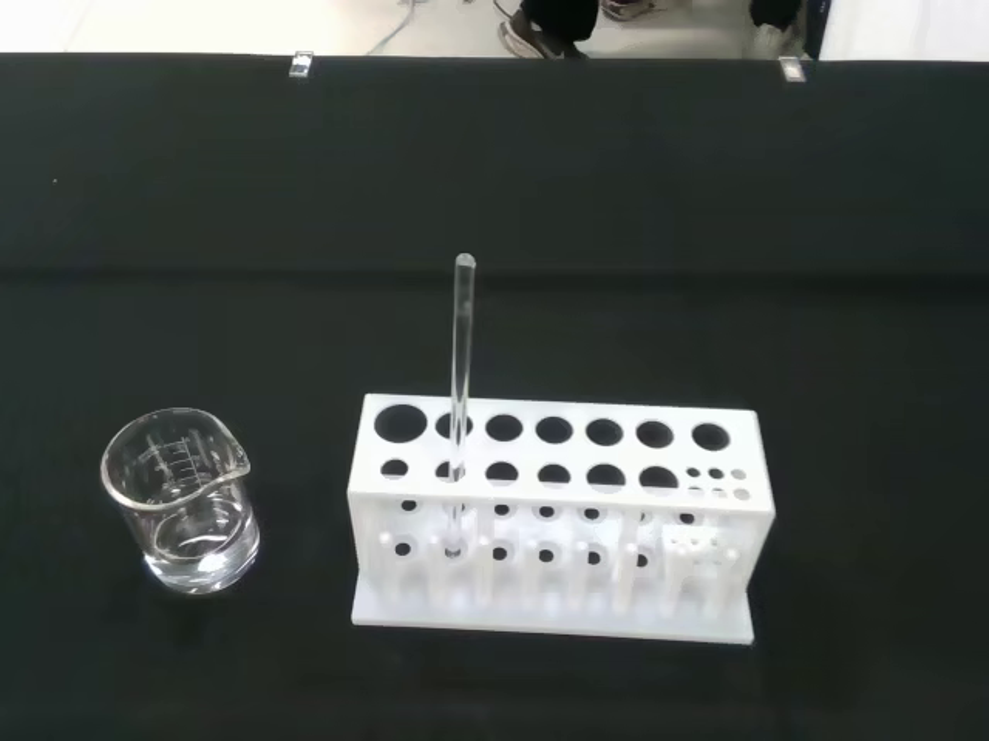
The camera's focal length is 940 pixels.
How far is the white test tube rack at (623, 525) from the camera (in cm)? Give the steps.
Actual span: about 22.6 cm
Opposite edges: (350, 507), (768, 528)
Span in the image = sqrt((768 - 350)^2 + (528 - 507)^2) = 419 px
Depth = focal length * actual span / span in the image = 940 * 22.6 / 419 = 50.7 cm
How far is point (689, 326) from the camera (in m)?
0.722
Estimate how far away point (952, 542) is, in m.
0.595
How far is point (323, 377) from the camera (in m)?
0.679
